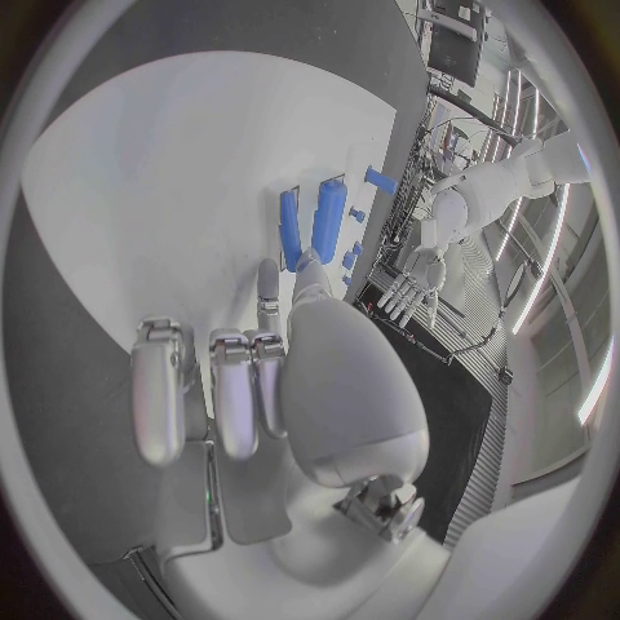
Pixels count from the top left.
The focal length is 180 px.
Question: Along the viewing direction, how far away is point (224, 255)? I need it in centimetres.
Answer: The camera is 10.0 centimeters from point (224, 255).

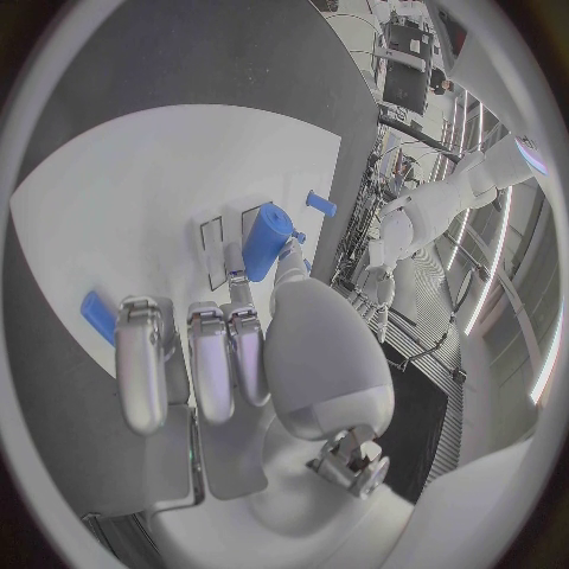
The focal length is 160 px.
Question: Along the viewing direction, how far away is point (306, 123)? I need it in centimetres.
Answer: The camera is 15.8 centimeters from point (306, 123).

